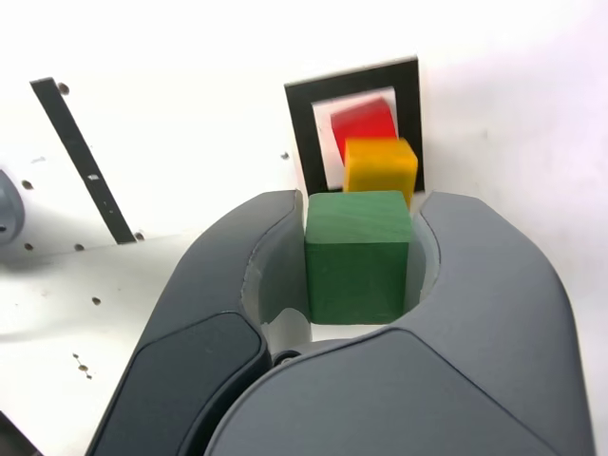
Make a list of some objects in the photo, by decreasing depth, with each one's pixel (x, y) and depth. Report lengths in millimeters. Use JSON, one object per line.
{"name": "black strip", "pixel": [47, 91], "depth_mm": 284}
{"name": "black square frame", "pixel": [403, 76], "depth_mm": 267}
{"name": "red cube", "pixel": [373, 119], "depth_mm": 246}
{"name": "yellow cube", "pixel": [370, 164], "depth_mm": 218}

